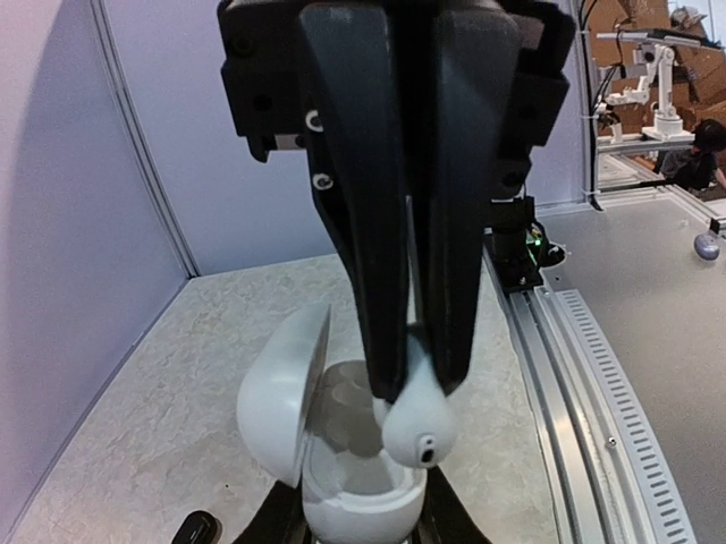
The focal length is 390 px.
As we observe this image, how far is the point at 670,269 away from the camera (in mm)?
506

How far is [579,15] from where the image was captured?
22.66 inches

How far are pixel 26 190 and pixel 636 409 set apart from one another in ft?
3.17

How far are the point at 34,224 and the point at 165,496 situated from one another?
517 millimetres

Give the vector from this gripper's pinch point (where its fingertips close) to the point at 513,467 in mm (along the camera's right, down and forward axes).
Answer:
(154, 150, 240)

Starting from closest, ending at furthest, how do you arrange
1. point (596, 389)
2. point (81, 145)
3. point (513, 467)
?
point (513, 467) → point (596, 389) → point (81, 145)

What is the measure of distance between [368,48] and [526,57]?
2.45 inches

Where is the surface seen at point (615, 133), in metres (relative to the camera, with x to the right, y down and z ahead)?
(0.860, -0.451, 1.053)

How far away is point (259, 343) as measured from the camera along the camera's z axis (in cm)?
62.4

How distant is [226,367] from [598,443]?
0.54 m

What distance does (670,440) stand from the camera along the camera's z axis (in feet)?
0.93

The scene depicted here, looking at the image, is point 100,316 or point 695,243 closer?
point 695,243

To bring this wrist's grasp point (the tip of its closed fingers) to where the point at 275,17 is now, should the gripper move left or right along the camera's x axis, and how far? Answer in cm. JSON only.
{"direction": "left", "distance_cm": 2.1}

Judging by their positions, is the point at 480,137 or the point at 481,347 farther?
the point at 481,347

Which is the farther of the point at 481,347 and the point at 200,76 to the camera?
the point at 200,76

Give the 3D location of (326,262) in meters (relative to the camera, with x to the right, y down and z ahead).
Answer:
(-0.072, -0.010, 0.824)

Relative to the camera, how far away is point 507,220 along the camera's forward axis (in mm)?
582

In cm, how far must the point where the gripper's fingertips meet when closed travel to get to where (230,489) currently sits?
38.5

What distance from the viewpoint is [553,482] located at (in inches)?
11.94

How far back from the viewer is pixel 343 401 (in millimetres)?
82

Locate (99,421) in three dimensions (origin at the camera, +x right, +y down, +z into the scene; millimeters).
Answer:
(-444, 263, 520)

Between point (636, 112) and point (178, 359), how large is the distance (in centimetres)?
152.3

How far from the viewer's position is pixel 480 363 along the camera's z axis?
473 mm

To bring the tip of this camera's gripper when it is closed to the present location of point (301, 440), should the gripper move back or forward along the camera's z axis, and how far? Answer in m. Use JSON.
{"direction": "back", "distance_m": 0.029}

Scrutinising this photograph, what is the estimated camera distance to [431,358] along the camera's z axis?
0.07 meters

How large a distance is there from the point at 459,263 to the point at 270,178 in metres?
0.84

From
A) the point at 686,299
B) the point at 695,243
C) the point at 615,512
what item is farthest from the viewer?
the point at 695,243
